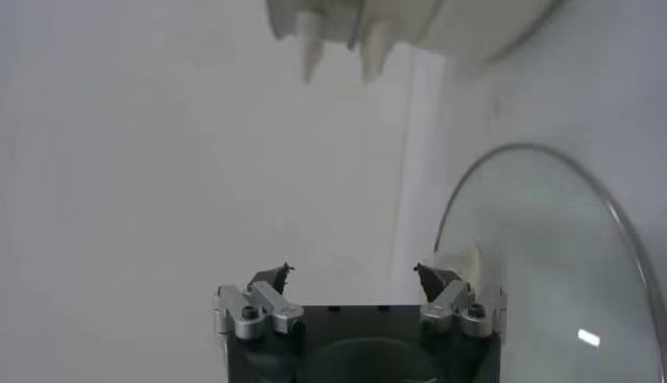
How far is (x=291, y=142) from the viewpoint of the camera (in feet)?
1.999

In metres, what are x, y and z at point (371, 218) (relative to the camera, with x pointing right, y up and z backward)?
(0.070, -0.039, -0.639)

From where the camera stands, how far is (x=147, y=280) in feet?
1.885

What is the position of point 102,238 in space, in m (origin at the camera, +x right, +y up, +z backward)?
(-0.382, -0.069, -0.564)

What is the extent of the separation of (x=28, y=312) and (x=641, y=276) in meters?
0.767

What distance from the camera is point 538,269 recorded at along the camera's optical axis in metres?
0.269

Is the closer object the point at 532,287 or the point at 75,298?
the point at 532,287

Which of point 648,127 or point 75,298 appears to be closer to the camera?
point 648,127

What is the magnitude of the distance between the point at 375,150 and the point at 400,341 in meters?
0.513

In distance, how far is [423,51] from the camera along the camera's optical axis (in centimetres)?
58.3

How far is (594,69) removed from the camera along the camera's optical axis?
0.764ft

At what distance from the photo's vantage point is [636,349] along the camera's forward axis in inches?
7.40

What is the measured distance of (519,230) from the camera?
11.66 inches

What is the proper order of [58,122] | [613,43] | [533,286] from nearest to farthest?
[613,43], [533,286], [58,122]

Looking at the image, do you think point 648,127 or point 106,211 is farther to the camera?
point 106,211

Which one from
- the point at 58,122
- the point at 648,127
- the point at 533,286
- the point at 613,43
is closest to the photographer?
the point at 648,127

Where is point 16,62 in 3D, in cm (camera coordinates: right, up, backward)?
(-50.8, 21.5, -54.7)

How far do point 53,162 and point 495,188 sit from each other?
65.3cm

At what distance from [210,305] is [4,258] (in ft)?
1.070

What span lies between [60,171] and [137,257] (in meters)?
0.185

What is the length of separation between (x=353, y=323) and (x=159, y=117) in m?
0.549

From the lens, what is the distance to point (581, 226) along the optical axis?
0.761 feet

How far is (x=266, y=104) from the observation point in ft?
1.977
